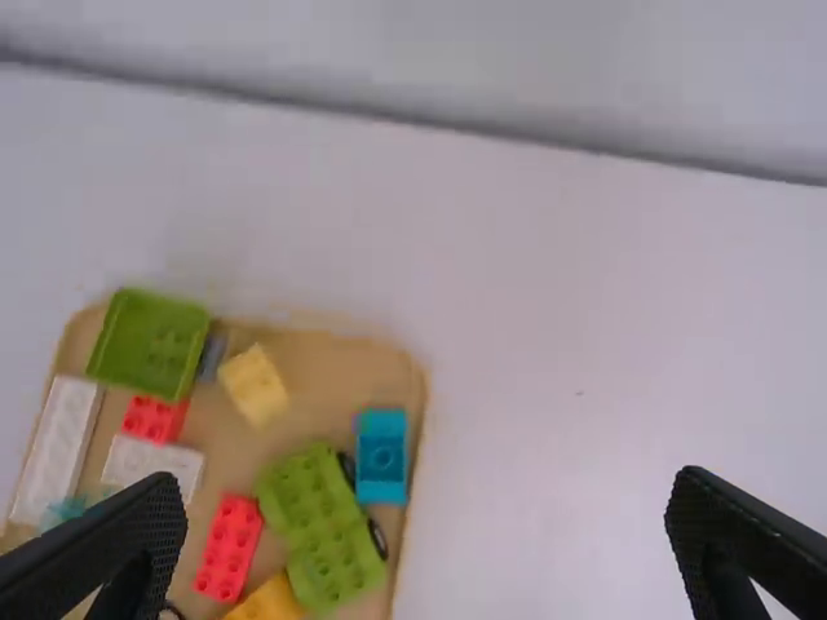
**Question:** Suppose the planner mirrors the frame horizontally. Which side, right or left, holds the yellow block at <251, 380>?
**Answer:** right

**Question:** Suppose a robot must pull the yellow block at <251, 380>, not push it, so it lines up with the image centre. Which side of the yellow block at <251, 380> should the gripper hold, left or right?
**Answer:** right

